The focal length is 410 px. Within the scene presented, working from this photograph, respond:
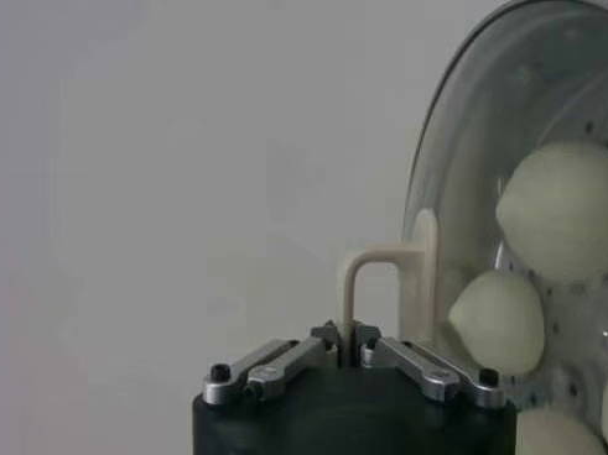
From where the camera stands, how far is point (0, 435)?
53.7cm

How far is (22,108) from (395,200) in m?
0.45

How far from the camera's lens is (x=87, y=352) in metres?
0.52

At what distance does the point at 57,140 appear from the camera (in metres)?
0.49

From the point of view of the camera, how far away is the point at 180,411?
52.8 centimetres

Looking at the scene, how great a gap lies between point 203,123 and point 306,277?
0.722 ft

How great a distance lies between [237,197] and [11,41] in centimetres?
29.9

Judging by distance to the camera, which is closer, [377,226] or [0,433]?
[377,226]

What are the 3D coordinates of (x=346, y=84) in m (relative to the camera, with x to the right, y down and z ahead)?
(0.049, -0.166, 0.472)

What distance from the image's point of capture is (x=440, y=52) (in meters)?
0.46

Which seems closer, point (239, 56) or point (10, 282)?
point (239, 56)

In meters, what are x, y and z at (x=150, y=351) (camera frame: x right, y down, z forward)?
(-0.192, 0.156, 0.522)

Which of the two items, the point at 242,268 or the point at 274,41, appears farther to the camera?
the point at 242,268

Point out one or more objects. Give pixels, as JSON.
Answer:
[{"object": "lid", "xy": [524, 148]}]

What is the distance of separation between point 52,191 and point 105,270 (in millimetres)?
111

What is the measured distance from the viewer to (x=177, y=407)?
528mm

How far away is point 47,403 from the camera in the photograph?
53.1 cm

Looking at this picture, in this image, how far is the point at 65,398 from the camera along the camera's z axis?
1.739ft
